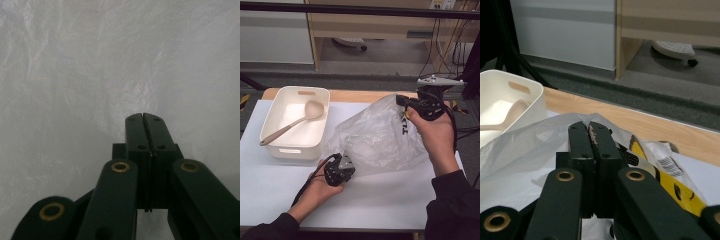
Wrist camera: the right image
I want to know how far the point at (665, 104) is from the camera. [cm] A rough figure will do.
~145 cm

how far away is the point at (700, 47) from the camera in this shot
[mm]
~1916 mm

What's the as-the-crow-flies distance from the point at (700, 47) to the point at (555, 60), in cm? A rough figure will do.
~119 cm

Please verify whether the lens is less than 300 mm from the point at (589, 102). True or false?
false

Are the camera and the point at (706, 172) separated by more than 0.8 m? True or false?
false

